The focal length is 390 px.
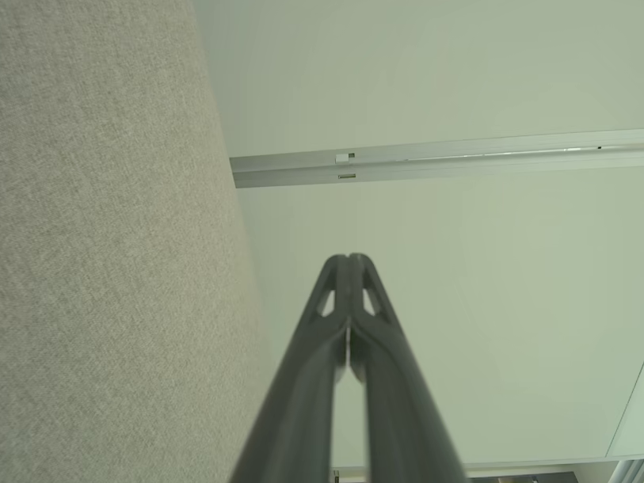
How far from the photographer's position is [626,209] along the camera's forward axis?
0.73 meters

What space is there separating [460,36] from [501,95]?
0.406ft

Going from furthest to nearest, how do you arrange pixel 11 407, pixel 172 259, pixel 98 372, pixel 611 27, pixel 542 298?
pixel 542 298 > pixel 611 27 > pixel 172 259 > pixel 98 372 > pixel 11 407

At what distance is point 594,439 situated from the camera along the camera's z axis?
1.07 m

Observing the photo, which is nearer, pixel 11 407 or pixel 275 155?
pixel 11 407

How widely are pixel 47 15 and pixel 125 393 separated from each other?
0.646 feet

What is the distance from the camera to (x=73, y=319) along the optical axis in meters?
0.19

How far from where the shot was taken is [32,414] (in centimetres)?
16.3

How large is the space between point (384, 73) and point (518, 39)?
223 mm

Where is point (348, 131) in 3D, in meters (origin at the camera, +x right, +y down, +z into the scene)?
(0.050, -0.205, 0.717)

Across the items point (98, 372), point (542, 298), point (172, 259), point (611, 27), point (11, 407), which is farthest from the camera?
point (542, 298)

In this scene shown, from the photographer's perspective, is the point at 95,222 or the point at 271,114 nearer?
the point at 95,222

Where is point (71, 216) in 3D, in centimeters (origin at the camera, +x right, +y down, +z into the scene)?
(-12.1, -1.2, 19.0)

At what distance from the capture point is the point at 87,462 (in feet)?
0.63

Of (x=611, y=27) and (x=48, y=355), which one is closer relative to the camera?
(x=48, y=355)

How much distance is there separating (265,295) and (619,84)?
2.655 ft

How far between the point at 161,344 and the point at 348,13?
0.59 meters

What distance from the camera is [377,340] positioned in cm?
7.2

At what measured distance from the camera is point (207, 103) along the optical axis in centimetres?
37.3

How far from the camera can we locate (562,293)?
0.84 metres

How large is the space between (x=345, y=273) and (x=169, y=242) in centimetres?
21.6

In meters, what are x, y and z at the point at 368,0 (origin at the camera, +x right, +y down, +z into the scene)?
(0.076, -0.386, 0.611)

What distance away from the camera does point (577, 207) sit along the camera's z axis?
743mm
